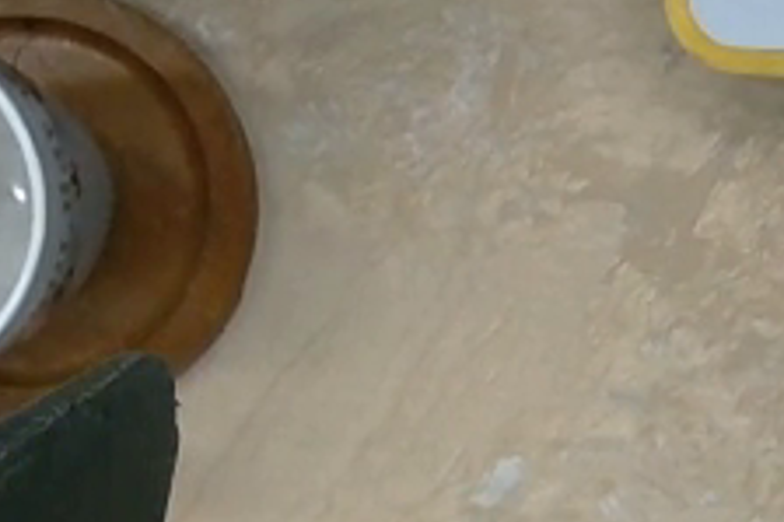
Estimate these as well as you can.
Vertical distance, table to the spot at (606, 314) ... 0 centimeters
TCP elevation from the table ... 20 centimeters
